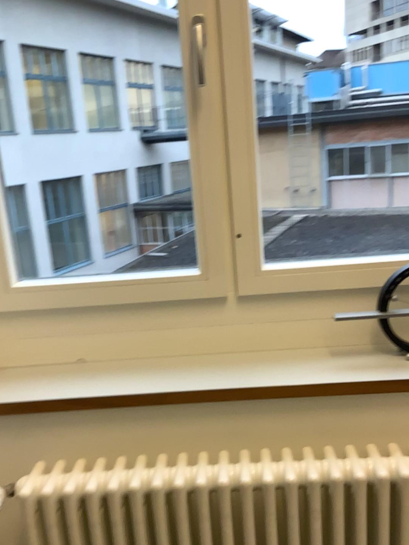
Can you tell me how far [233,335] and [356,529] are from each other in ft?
1.74

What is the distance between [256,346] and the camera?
154 cm

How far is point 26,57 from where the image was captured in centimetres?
388

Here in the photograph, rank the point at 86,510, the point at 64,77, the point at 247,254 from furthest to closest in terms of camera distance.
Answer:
the point at 64,77
the point at 247,254
the point at 86,510

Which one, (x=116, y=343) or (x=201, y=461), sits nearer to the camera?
(x=201, y=461)

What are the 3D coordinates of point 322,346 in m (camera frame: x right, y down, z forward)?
(0.30, 0.19, 1.54)

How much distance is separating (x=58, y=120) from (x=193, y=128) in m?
2.81

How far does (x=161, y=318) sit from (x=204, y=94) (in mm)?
548

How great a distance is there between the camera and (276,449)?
4.44ft

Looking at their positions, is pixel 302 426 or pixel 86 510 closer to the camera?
pixel 86 510

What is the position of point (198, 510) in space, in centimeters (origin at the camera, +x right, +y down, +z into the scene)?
(-1, 49, 126)

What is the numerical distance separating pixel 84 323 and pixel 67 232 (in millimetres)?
2709

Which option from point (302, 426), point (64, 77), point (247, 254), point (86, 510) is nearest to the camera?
point (86, 510)

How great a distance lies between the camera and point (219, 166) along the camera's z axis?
143 centimetres

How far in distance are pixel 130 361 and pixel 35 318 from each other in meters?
0.27

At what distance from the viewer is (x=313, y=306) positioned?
60.4 inches

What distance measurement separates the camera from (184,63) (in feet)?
4.59

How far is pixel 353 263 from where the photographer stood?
149 cm

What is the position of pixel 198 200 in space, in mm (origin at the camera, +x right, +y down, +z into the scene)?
(-13, -169, 1451)

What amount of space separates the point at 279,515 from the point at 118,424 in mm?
416

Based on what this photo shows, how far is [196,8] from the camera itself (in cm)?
137

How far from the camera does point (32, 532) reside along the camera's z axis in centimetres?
129

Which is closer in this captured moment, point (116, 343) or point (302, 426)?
point (302, 426)
